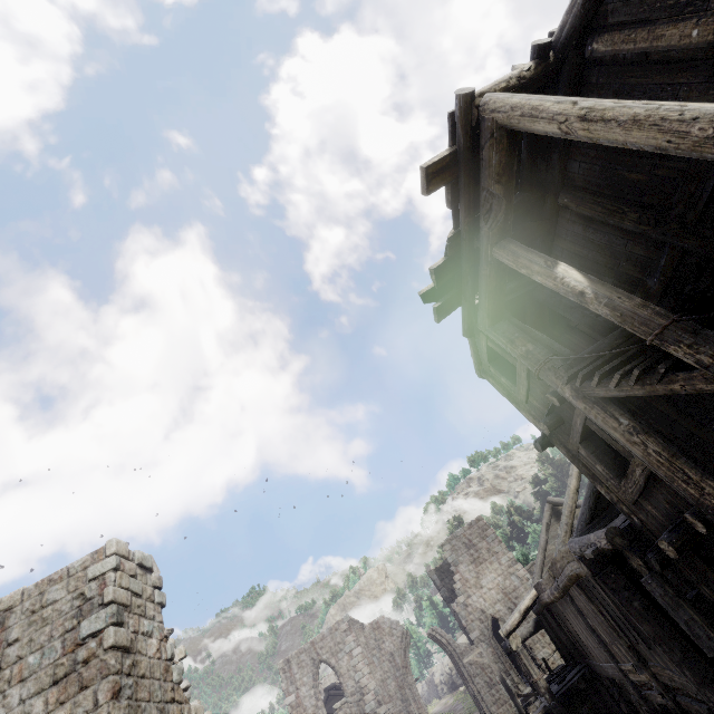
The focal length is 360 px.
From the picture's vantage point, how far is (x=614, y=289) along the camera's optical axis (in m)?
5.09

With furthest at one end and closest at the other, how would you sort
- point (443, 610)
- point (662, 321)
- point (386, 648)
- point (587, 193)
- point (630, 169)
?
point (443, 610), point (386, 648), point (587, 193), point (630, 169), point (662, 321)

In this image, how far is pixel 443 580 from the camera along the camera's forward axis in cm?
3219

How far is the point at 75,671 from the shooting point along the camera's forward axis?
7133 millimetres

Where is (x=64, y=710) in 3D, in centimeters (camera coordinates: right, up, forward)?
(-552, -665, 673)

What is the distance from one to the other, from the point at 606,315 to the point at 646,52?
3.71 m

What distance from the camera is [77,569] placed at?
28.1 ft

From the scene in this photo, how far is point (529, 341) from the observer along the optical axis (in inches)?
300

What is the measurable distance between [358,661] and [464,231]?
29.9 metres

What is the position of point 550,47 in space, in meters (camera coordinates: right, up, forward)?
(3.16, 5.05, 5.83)

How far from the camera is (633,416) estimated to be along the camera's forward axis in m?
6.07

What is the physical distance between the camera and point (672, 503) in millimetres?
6086

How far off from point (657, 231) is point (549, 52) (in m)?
3.45

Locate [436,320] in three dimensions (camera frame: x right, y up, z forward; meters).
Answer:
(1.83, 0.83, 8.20)

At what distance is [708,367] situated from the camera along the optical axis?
417cm

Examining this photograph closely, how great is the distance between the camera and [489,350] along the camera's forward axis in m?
9.25

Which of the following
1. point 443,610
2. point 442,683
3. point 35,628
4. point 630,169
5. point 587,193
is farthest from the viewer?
point 443,610

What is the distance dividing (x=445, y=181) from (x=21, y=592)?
510 inches

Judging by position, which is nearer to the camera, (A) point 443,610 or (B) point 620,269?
(B) point 620,269

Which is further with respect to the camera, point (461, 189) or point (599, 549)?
point (599, 549)

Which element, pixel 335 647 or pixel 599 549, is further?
pixel 335 647

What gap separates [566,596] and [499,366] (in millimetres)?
9220

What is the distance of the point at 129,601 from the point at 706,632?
1166 centimetres
